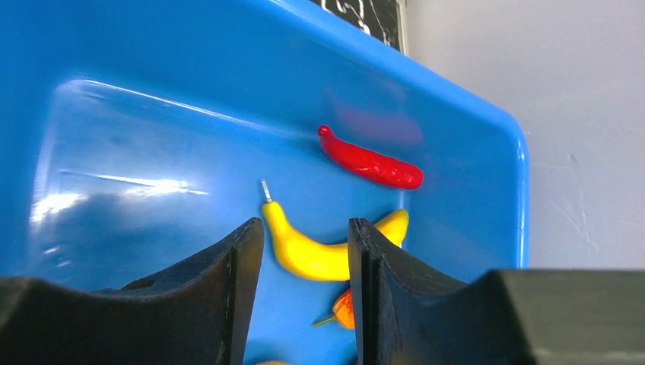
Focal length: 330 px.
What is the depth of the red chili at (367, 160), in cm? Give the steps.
Real span ≈ 2.6 cm
Opposite edges: (361, 175), (372, 151)
Apparent span = √((372 − 361)² + (175 − 151)²) = 26 px
Distance from the camera = focal length × real span / apparent span = 330 × 2.6 / 26 = 33.0 cm
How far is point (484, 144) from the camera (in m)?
0.305
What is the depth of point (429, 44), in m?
0.423
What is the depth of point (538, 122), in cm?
32.5
